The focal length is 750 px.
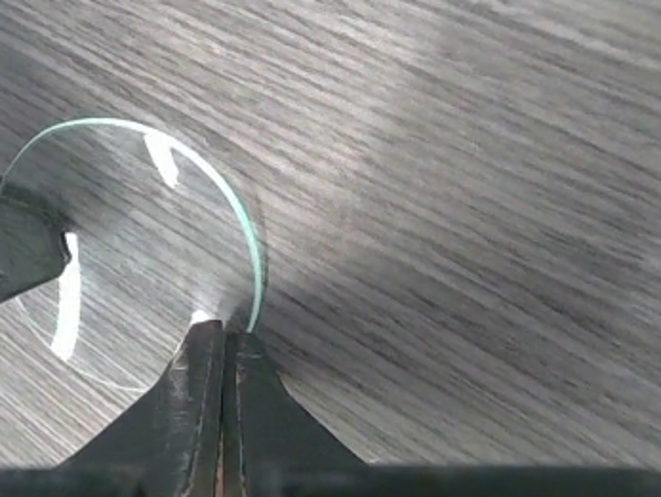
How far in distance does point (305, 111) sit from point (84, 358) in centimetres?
8.6

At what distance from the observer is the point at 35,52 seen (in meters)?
0.156

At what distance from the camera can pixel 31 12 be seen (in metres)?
0.154

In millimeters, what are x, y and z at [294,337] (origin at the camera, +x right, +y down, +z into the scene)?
(-7, 17, 144)

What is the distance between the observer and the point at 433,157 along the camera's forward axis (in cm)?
12.3

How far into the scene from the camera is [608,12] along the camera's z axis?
0.107 m

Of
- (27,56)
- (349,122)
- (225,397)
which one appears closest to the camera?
(225,397)

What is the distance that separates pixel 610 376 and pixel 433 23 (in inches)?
2.37

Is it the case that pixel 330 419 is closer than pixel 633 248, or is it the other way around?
pixel 633 248

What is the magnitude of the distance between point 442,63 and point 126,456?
75 mm

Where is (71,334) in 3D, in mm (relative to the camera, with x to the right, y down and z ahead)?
(-62, 21, 174)

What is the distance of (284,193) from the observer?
137 millimetres

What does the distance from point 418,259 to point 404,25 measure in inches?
1.50

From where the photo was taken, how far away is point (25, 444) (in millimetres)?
194

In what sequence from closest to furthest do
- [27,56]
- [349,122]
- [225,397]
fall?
[225,397]
[349,122]
[27,56]

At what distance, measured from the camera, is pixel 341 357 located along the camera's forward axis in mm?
140

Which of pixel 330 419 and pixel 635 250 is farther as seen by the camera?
pixel 330 419

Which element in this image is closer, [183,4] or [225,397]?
[225,397]

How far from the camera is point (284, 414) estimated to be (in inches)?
3.83

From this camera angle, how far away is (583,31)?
0.356 ft

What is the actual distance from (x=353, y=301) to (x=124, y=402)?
0.068 metres

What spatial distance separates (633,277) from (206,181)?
7.6 cm

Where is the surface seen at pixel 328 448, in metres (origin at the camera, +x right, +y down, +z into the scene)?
(0.000, 0.023, 0.087)
